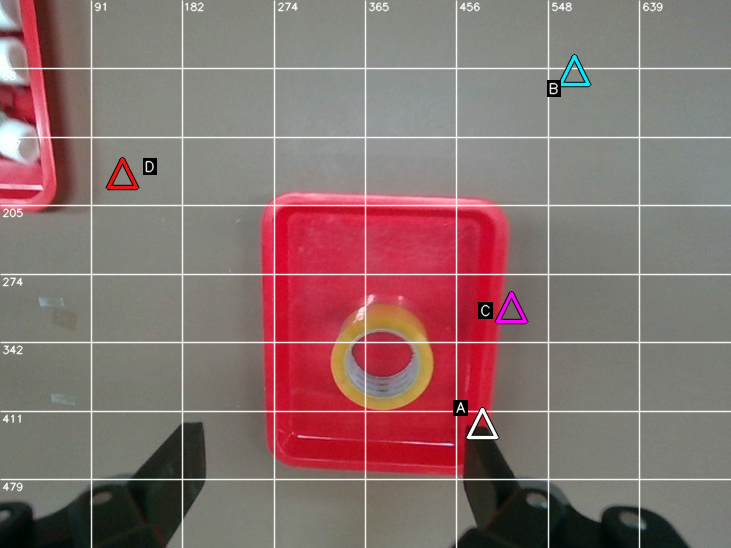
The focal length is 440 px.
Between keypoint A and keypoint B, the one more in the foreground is keypoint B.
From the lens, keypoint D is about 49.9cm away.
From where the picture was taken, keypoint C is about 51.4cm away.
